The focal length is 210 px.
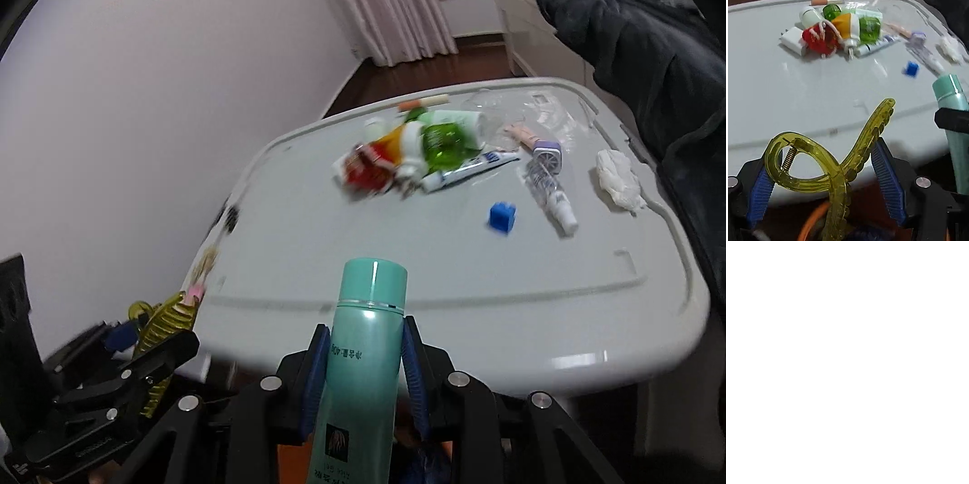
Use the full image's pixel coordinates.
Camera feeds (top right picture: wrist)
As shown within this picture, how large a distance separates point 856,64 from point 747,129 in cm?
20.3

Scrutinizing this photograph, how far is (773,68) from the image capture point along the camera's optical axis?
30.1cm

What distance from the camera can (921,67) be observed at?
1.162 ft

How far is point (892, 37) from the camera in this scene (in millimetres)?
384

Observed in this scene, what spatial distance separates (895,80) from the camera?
12.73 inches

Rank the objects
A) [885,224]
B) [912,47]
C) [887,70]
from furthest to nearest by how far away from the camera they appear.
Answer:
[885,224] → [912,47] → [887,70]

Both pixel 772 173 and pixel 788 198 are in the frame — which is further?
pixel 788 198

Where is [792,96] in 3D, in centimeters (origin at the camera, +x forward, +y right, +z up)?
(27.7, -7.7, 3.3)

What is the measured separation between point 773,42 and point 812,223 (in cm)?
31.3

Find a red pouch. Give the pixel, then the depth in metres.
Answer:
(818, 41), 0.305 metres

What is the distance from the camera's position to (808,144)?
0.103 m

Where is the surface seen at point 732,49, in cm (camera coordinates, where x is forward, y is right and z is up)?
(31.2, -20.9, 12.5)

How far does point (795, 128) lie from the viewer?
9.85 inches

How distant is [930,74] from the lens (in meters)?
0.347

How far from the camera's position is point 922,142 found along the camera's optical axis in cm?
26.4

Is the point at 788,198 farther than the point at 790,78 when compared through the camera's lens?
No

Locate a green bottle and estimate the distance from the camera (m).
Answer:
[870,29], 0.335 m

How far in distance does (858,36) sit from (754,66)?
0.184 meters
